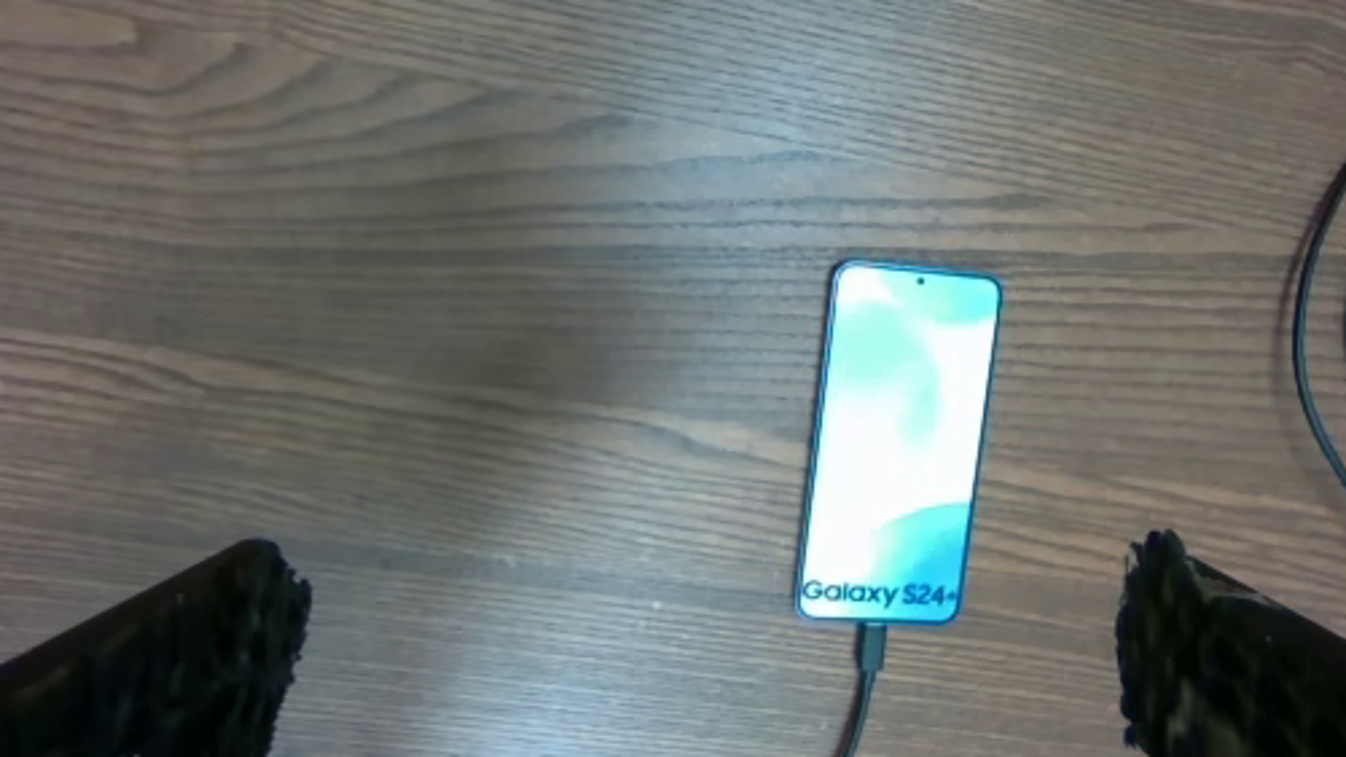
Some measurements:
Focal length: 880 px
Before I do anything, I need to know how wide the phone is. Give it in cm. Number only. 7.4
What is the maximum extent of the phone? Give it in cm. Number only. 15.7
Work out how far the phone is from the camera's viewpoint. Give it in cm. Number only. 37.3
